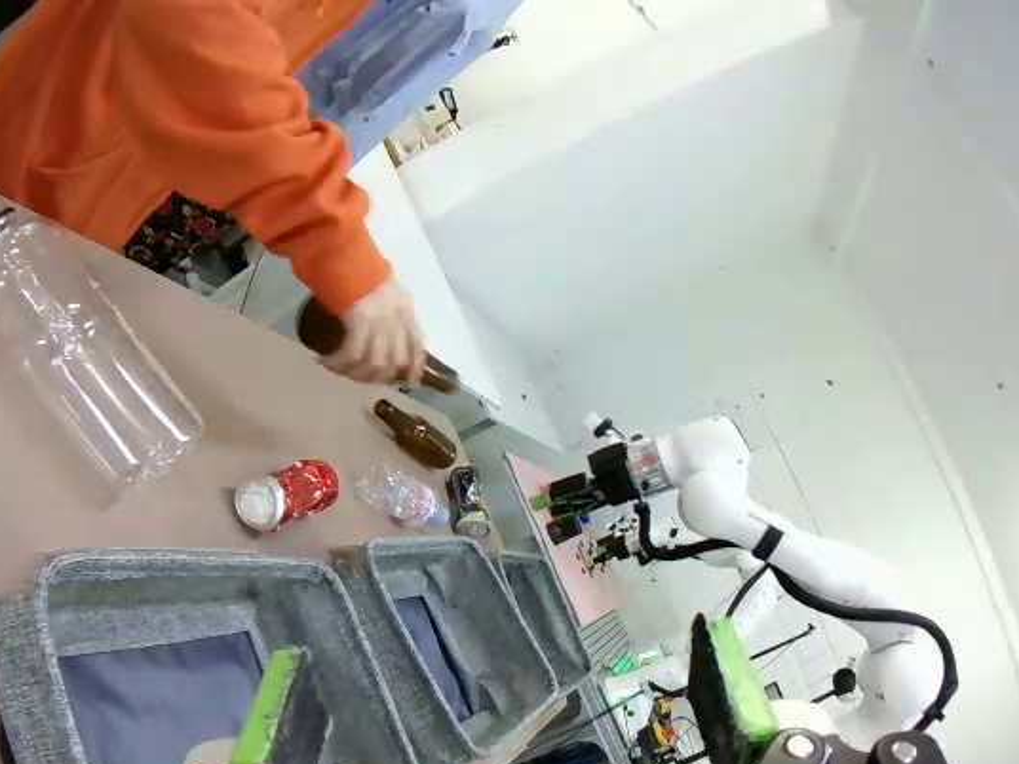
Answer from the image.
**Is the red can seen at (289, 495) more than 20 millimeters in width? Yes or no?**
Yes

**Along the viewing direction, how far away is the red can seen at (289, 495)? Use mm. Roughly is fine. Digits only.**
605

